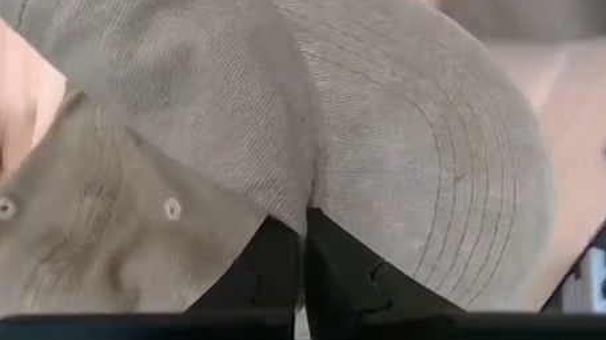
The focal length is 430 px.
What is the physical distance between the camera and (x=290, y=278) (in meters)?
0.071

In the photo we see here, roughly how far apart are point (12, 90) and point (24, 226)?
0.116 m

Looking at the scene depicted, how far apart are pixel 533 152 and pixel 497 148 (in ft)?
0.033

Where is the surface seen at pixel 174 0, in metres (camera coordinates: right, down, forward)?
(-0.031, -0.041, 0.100)

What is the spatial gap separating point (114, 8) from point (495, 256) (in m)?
0.121

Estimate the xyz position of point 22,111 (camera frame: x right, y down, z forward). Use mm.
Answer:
(-150, -31, 214)

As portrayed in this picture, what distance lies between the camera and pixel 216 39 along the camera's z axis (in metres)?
0.101

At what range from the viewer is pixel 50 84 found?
209 mm

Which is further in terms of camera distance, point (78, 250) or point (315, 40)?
point (78, 250)

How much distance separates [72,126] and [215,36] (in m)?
0.077

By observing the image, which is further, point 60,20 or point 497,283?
point 497,283

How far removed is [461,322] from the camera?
4.0cm

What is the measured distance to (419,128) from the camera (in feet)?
0.383

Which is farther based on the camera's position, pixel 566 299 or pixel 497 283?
pixel 566 299

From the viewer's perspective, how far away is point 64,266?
0.432 ft

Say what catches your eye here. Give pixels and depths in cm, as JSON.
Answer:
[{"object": "stitched brim", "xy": [430, 166], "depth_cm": 11.9}]

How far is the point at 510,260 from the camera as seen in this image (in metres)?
0.129

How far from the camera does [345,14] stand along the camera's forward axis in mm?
109
